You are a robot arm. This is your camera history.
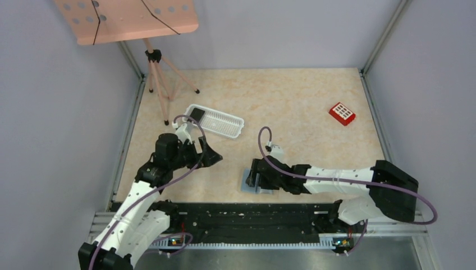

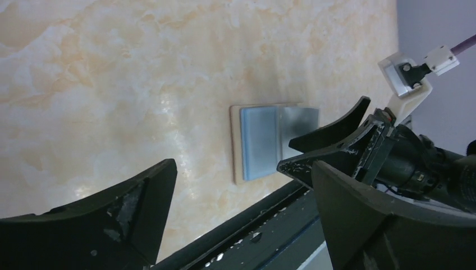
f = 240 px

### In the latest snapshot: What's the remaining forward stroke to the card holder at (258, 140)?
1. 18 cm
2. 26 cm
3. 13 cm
3.

